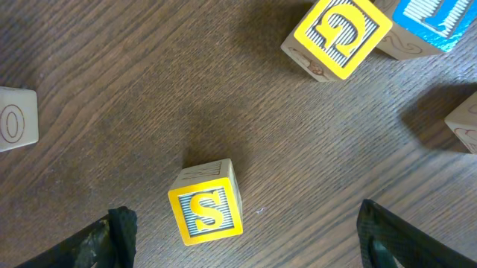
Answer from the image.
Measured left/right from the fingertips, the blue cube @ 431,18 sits 3 inches right.
